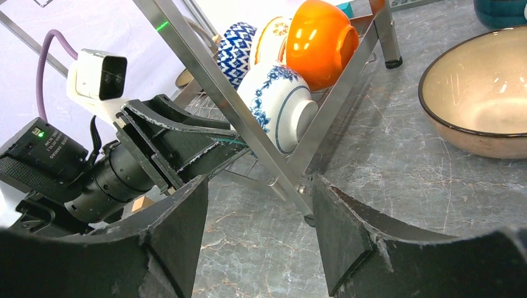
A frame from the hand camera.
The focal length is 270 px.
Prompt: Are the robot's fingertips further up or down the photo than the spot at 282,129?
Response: Down

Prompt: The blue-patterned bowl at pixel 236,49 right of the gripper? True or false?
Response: False

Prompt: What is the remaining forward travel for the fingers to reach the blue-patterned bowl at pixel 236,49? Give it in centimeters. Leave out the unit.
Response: 29.5

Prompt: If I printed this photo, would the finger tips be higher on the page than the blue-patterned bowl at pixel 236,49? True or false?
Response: False

